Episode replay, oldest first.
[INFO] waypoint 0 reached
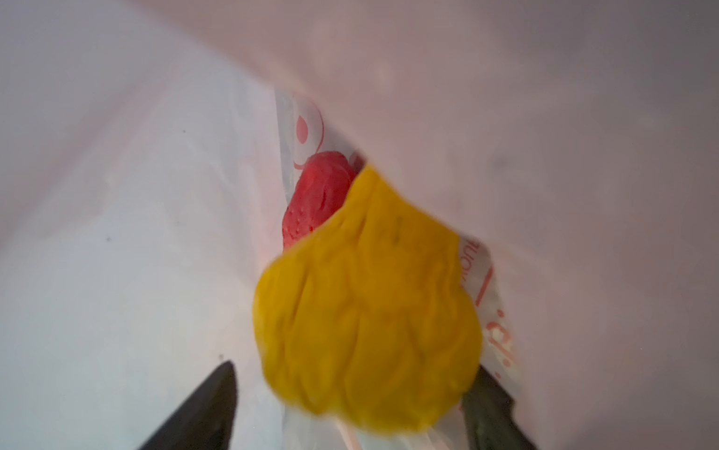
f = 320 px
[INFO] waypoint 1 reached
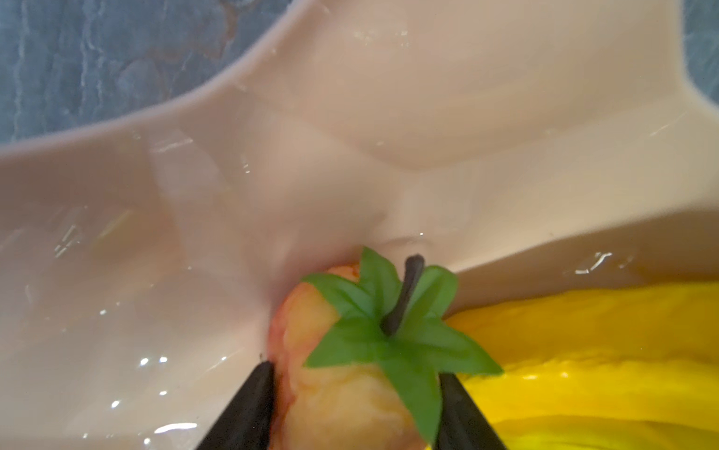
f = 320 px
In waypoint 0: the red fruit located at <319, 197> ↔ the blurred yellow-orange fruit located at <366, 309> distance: 4 in
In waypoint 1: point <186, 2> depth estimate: 3 in
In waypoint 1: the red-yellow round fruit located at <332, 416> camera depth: 3 in
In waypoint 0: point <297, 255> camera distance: 3 in
